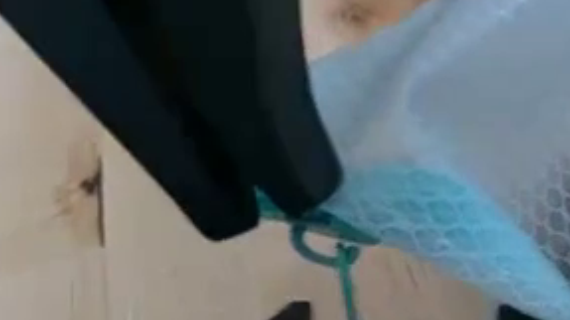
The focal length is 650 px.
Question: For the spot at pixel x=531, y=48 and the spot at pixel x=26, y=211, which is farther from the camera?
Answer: spot at pixel x=26, y=211

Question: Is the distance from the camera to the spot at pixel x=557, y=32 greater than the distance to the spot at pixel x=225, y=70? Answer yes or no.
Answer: Yes.

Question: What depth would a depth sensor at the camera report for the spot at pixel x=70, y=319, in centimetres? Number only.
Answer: 18.3

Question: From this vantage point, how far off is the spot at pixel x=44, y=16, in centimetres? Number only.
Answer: 7.2

